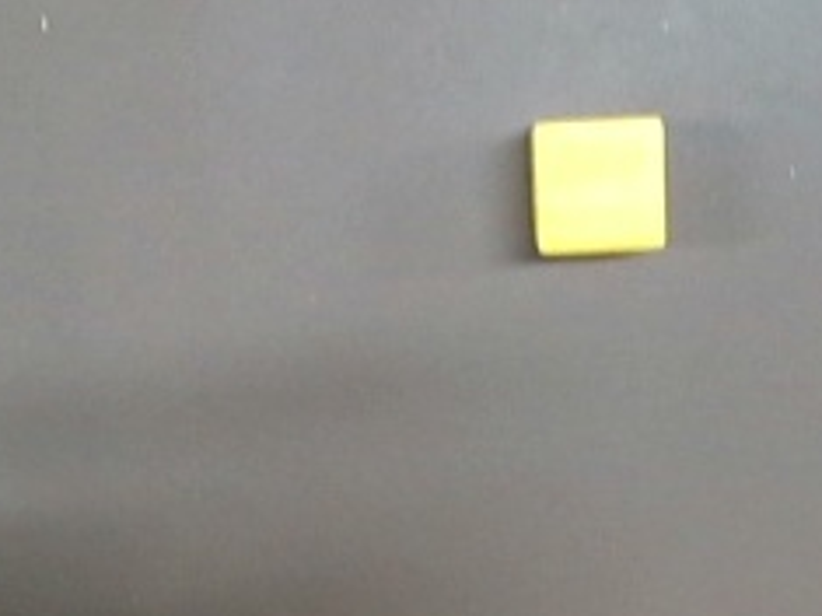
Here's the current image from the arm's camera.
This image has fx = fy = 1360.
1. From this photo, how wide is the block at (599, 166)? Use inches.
around 2.0 in
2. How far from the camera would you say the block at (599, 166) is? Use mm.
around 519 mm
